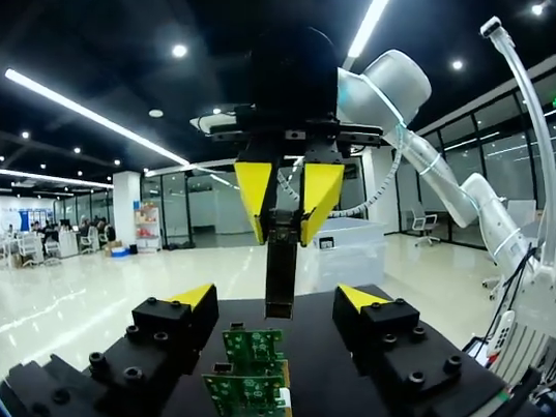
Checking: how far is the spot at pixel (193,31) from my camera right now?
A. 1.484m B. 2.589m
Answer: A
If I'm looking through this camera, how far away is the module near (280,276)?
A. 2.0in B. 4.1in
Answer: B
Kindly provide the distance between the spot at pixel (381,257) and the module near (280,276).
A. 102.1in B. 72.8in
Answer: A
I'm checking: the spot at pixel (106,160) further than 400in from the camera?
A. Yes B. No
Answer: B
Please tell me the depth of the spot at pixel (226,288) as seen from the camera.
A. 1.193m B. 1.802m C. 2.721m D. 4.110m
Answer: C
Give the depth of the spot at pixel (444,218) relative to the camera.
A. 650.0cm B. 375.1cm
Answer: B
